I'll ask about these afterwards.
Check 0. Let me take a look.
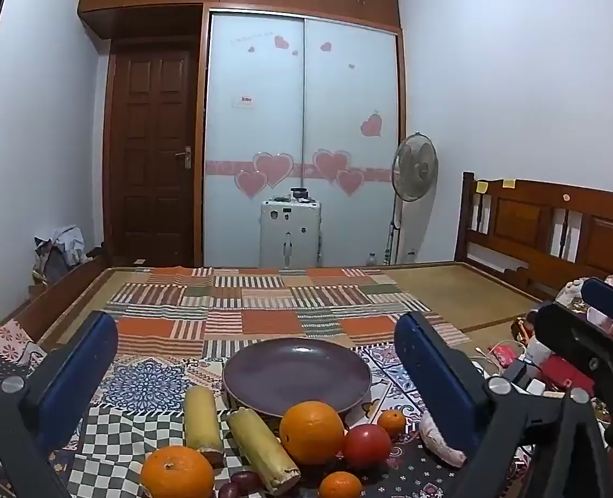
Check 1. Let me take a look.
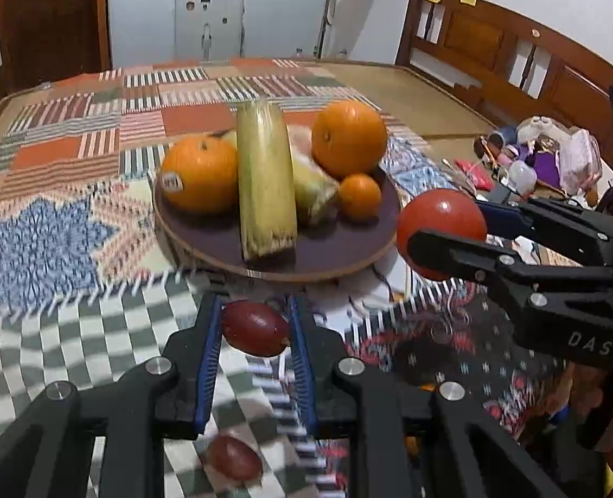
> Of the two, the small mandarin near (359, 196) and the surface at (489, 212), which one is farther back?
The small mandarin near (359, 196)
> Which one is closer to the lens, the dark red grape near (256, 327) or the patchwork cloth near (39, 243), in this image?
The dark red grape
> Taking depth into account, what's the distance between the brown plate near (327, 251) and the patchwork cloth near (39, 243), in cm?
Around 22 cm
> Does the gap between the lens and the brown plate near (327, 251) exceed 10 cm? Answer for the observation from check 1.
Yes
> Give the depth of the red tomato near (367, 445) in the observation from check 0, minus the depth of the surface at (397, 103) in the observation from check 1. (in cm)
-81 cm
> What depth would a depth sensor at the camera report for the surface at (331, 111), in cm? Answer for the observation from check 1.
Around 26 cm
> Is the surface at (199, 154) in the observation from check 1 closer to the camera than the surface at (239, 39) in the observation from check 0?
Yes
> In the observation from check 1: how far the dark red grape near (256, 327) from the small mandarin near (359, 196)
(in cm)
Around 15 cm
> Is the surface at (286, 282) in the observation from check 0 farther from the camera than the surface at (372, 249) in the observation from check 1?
Yes
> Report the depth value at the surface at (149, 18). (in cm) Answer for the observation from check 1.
Around 145 cm
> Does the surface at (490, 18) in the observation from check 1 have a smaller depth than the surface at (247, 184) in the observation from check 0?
Yes
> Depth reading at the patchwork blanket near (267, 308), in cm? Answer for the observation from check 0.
Around 112 cm
